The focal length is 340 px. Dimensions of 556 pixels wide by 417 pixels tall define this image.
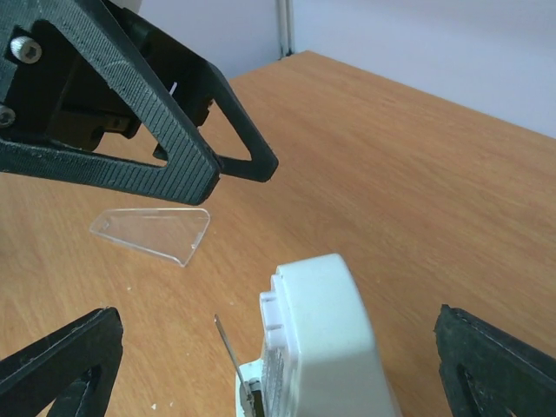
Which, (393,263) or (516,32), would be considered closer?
(393,263)

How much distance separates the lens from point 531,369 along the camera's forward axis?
0.06m

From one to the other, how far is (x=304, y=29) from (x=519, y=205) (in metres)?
0.60

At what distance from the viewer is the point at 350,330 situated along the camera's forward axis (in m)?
0.10

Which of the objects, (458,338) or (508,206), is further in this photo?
(508,206)

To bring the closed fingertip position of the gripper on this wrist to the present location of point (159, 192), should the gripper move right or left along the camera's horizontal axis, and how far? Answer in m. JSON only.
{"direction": "left", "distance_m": 0.036}

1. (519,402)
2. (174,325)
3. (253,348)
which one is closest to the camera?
(519,402)

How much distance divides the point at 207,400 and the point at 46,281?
236 mm

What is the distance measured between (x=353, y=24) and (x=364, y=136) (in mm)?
291

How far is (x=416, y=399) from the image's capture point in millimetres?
263

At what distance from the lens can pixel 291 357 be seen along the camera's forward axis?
0.10 meters

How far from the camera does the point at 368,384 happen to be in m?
0.11

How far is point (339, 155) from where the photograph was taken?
1.629 ft

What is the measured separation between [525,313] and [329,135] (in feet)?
1.12

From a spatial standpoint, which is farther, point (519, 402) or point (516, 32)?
point (516, 32)

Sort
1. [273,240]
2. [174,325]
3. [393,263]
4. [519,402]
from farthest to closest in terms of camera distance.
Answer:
[273,240] > [393,263] > [174,325] > [519,402]

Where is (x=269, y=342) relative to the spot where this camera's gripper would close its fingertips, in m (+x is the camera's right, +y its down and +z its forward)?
(-0.002, 0.010, 0.014)

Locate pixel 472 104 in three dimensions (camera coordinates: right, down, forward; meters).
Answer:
(0.323, -0.167, 0.556)

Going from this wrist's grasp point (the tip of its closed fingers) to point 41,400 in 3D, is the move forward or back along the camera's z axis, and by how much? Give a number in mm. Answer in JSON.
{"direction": "back", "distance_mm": 31}

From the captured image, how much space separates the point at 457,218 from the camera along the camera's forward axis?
39.2cm

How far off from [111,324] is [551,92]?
1.947 ft

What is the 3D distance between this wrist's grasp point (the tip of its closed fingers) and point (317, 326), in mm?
17

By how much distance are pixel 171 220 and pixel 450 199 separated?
1.131 feet

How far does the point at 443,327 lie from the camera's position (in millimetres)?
90

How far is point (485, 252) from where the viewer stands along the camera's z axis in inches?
13.96

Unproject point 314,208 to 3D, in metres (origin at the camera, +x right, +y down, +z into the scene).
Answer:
(0.049, 0.003, 0.423)

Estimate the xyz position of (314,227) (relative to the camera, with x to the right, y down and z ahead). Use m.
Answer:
(0.046, 0.025, 0.401)
